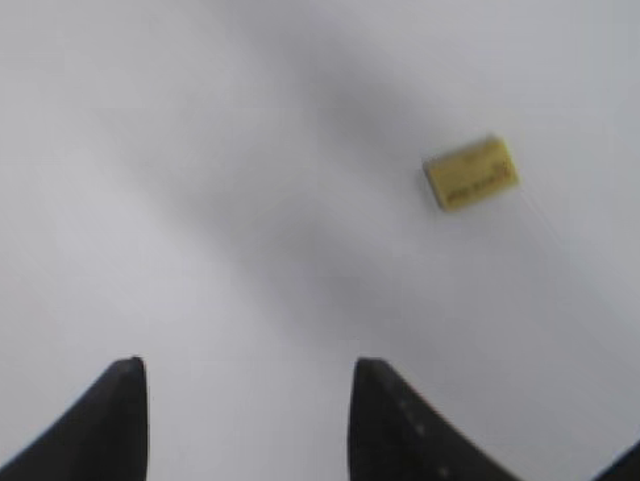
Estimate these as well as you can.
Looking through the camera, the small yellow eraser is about 268 millimetres away.
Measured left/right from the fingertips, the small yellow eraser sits 93 millimetres to the right.
